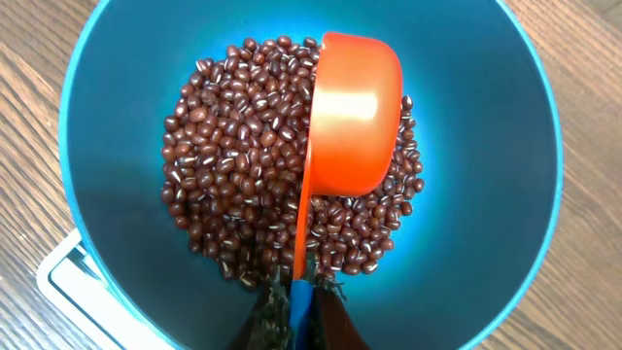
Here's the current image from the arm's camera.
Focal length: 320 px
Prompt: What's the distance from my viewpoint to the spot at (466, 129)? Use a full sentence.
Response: The estimated depth of the spot at (466, 129) from the camera is 6.0 in.

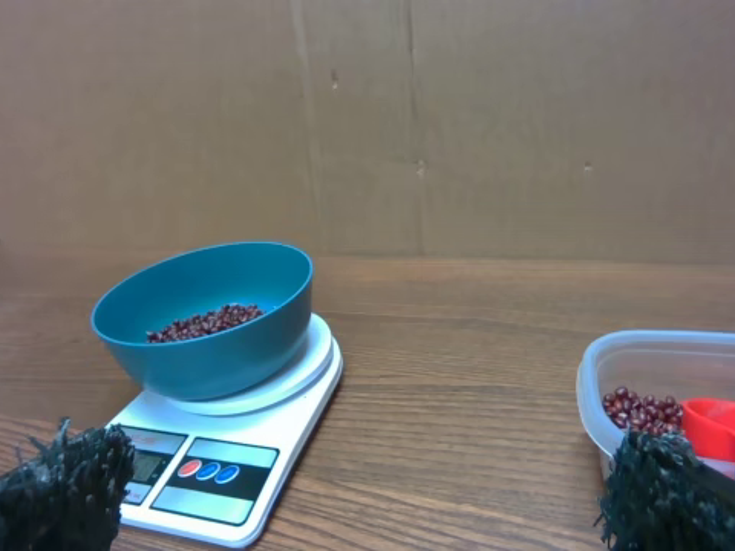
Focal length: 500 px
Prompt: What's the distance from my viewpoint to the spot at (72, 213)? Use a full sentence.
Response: The estimated depth of the spot at (72, 213) from the camera is 32.5 in.

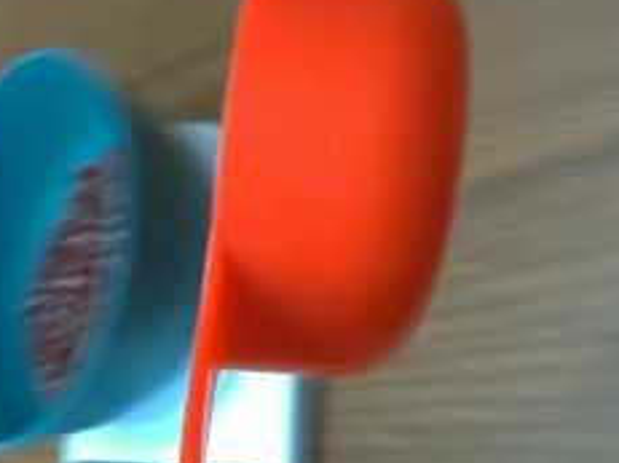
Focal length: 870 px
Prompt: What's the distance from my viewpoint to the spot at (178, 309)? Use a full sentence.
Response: The estimated depth of the spot at (178, 309) from the camera is 12.8 in.

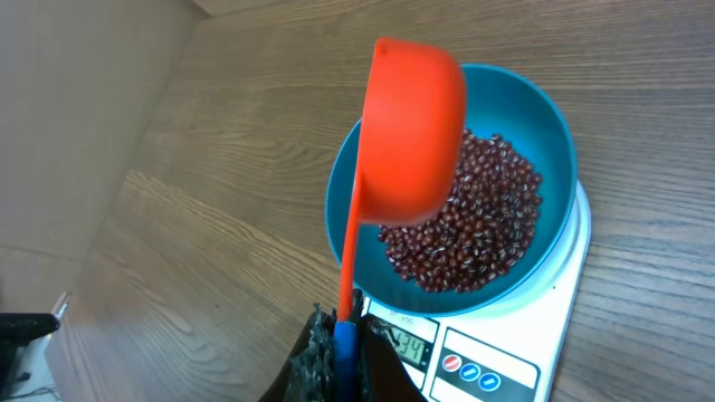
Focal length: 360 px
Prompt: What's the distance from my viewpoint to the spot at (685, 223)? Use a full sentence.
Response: The estimated depth of the spot at (685, 223) from the camera is 9.1 in.

